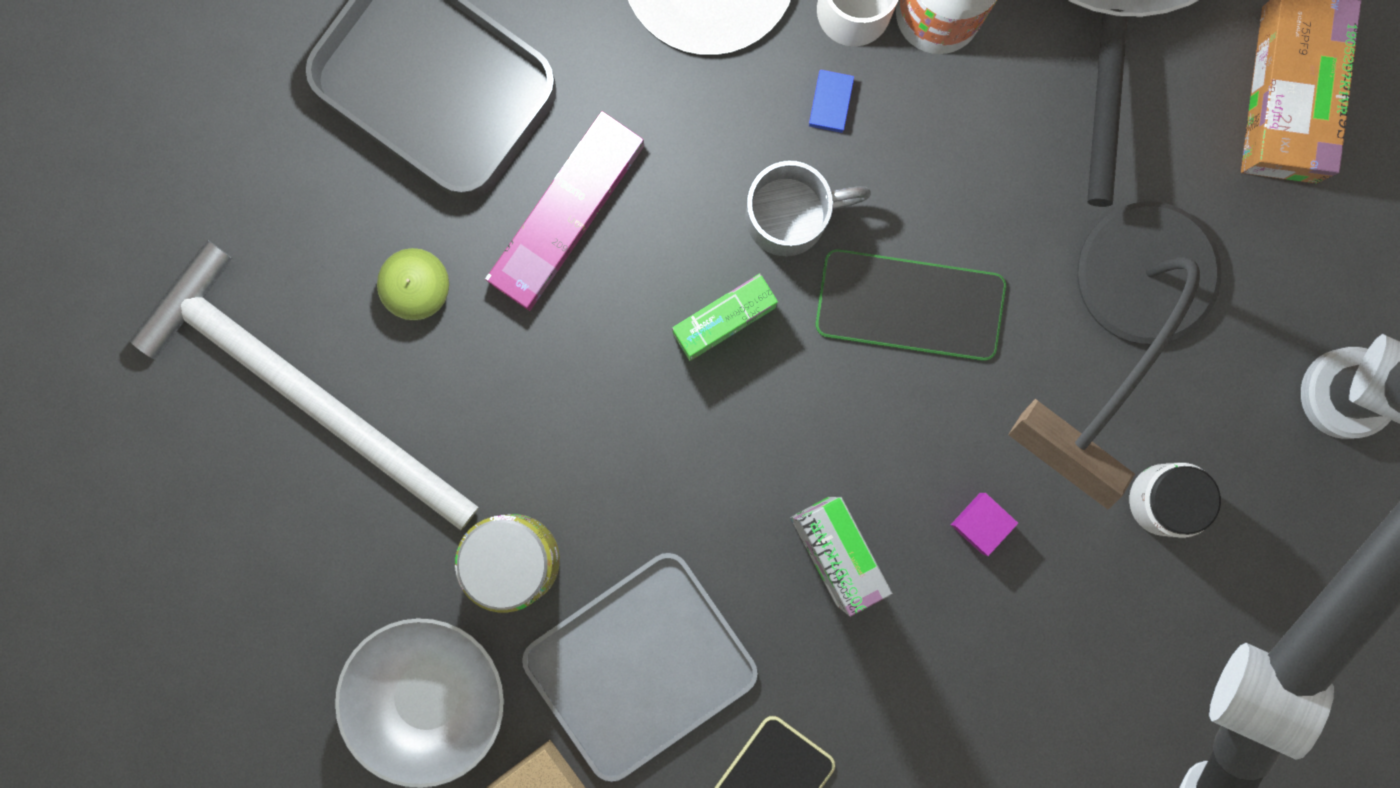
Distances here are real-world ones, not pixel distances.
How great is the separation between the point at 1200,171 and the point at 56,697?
1096 millimetres

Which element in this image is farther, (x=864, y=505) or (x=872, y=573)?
(x=864, y=505)

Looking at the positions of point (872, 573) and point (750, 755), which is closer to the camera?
point (872, 573)

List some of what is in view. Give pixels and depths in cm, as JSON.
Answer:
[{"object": "bowl", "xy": [419, 702], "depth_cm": 201.3}, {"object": "box", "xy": [724, 317], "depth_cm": 196.0}]

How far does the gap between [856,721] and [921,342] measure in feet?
1.094

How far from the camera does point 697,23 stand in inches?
80.13

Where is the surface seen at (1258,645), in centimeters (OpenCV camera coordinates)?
(48.5, 21.8, 202.0)

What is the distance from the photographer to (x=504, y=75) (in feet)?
6.682

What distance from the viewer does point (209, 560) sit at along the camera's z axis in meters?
2.021

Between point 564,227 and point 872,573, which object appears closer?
point 872,573

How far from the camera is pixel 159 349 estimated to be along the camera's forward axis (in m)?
2.011

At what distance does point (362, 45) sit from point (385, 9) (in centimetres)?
3.8

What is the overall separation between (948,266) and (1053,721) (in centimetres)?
40.5

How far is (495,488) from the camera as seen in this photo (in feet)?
6.642

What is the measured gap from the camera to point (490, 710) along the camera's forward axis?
199.1cm

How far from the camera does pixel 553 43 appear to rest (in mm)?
2041

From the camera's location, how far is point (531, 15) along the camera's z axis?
2.042 meters

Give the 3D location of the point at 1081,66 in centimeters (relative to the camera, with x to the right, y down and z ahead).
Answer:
(33.5, -28.7, 204.1)
